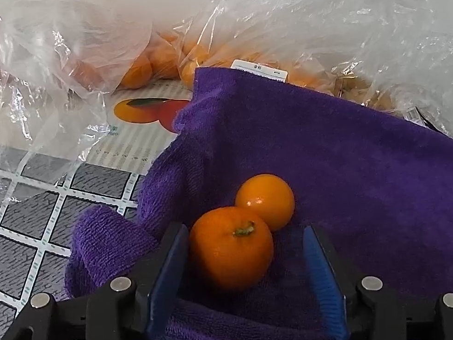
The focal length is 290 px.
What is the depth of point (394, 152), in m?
0.245
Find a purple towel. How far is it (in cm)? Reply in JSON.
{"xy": [406, 201], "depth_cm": 20.4}
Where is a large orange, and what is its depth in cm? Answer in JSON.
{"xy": [231, 245], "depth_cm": 11.8}
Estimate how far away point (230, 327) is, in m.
0.091
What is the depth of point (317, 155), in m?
0.227
